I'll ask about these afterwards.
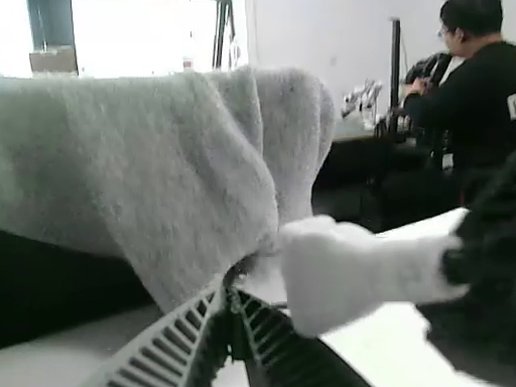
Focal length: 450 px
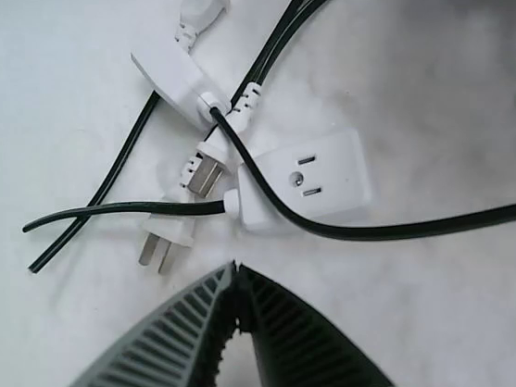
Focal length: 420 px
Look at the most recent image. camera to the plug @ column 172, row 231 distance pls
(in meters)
about 0.18 m

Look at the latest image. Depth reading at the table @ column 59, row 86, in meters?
about 0.26 m

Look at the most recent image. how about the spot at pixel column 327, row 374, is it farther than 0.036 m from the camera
yes

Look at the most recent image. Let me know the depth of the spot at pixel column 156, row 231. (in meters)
about 0.18 m

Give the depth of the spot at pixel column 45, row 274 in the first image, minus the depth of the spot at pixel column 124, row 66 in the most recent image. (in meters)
0.16 m

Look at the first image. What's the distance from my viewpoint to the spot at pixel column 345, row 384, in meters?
about 0.09 m

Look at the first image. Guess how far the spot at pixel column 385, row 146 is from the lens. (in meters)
about 2.18 m

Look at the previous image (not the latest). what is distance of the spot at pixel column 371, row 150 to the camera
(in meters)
about 2.18 m

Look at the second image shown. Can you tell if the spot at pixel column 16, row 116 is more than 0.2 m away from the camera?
yes

